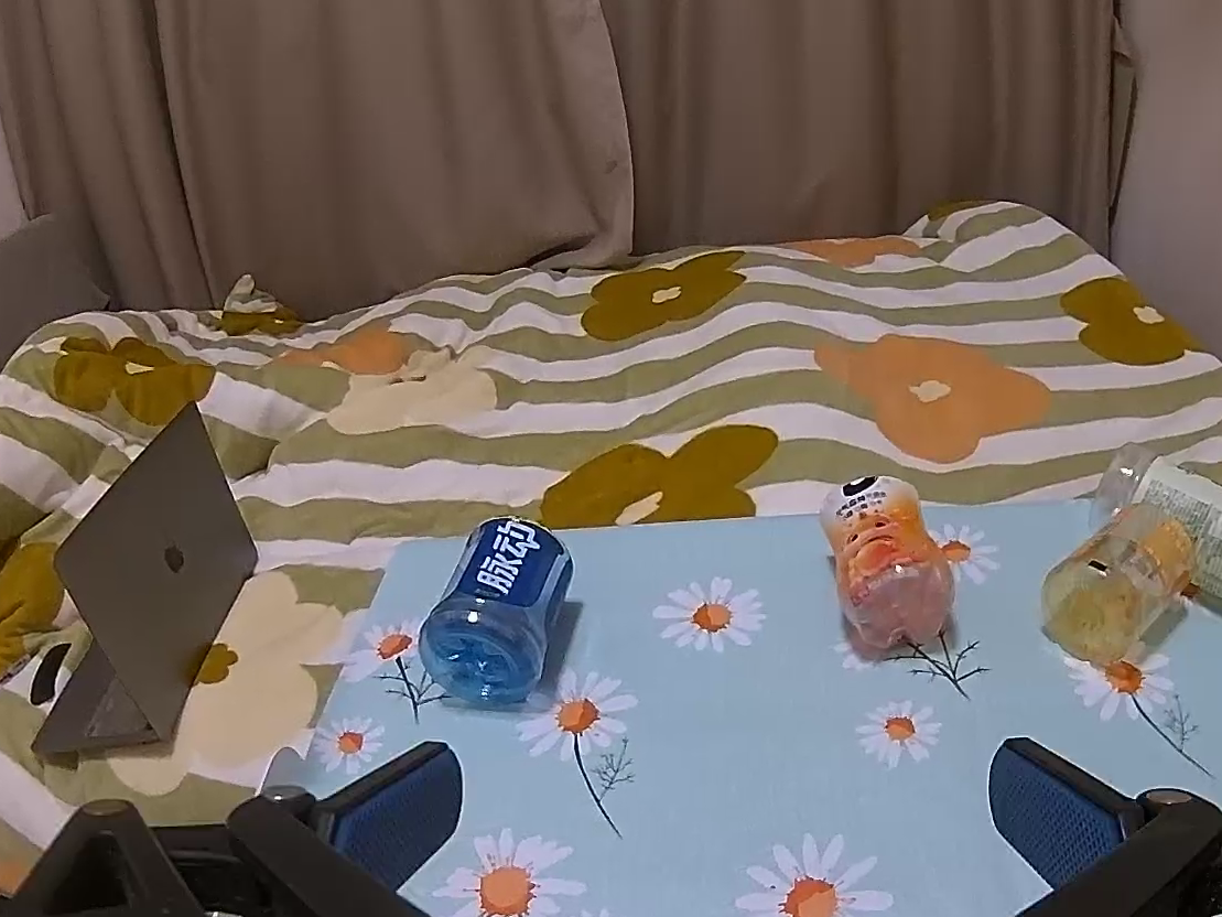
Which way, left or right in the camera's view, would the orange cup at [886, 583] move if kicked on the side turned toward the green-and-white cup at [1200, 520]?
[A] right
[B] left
B
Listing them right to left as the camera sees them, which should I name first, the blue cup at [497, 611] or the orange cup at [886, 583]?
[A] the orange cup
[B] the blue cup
A
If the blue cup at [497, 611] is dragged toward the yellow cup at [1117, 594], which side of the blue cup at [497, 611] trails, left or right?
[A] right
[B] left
B
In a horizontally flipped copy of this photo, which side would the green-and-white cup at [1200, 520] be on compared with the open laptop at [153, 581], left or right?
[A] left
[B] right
A
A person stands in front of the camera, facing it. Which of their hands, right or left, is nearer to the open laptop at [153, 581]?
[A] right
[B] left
A
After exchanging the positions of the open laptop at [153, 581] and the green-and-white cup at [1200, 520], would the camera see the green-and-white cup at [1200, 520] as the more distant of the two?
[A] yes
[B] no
A
